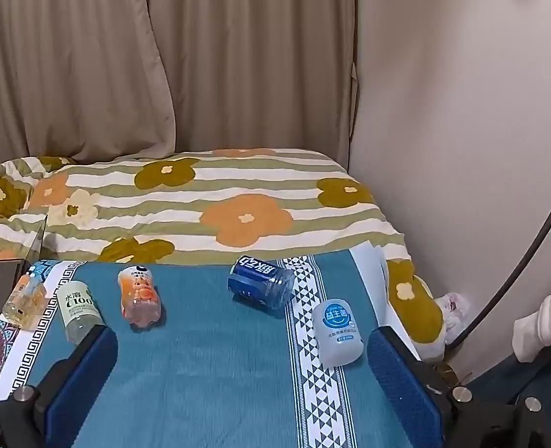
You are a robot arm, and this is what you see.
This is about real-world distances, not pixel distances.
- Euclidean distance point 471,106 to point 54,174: 173 cm
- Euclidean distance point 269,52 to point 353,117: 54 cm
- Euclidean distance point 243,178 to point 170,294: 77 cm
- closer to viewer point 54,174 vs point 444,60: point 444,60
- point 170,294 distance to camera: 46 cm
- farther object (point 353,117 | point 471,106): point 353,117
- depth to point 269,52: 130 cm
